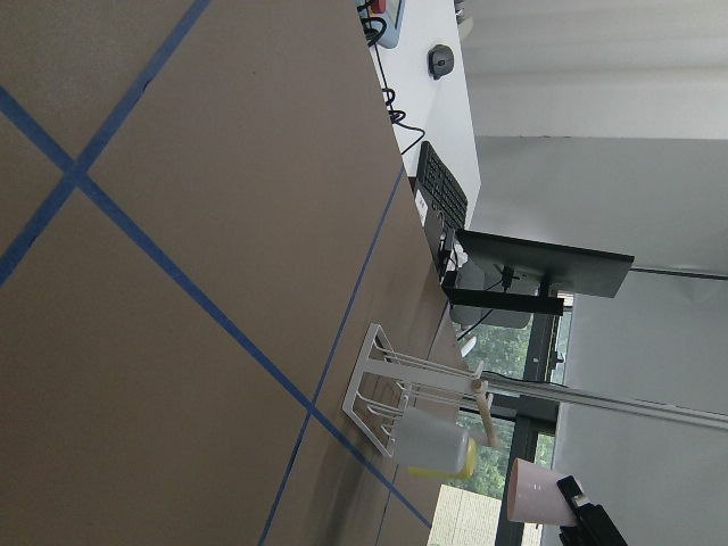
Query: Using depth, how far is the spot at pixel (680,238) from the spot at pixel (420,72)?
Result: 202 cm
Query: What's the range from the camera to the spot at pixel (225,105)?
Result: 43 cm
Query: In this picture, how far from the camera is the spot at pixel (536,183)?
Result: 252 cm
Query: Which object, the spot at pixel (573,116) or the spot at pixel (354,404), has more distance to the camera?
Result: the spot at pixel (573,116)
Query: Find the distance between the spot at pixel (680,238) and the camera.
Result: 255 cm
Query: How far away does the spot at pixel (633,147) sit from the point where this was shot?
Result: 217 cm
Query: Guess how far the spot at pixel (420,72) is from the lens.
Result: 113 cm
